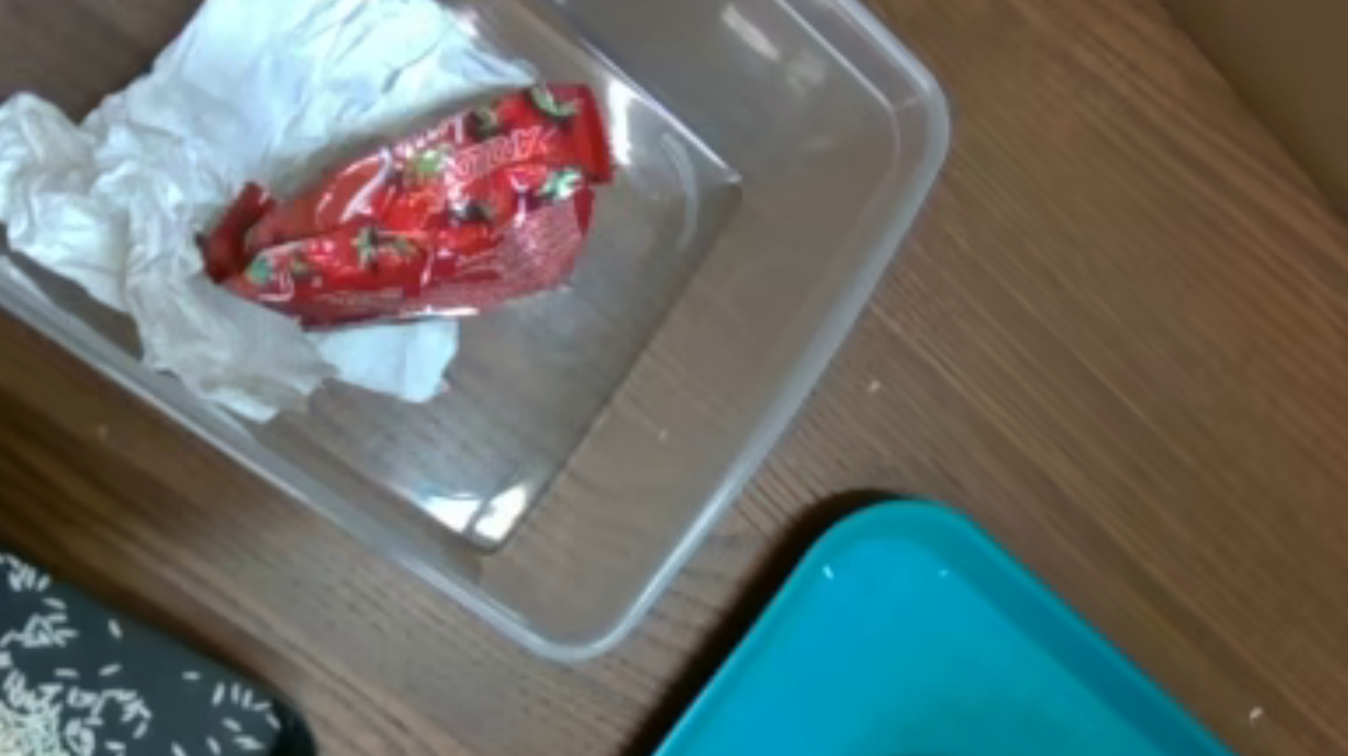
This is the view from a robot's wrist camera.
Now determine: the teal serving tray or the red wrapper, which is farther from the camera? the teal serving tray
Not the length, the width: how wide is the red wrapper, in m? 0.047 m
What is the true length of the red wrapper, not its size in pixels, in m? 0.114 m
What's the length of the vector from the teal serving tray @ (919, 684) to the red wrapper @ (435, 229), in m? 0.253 m
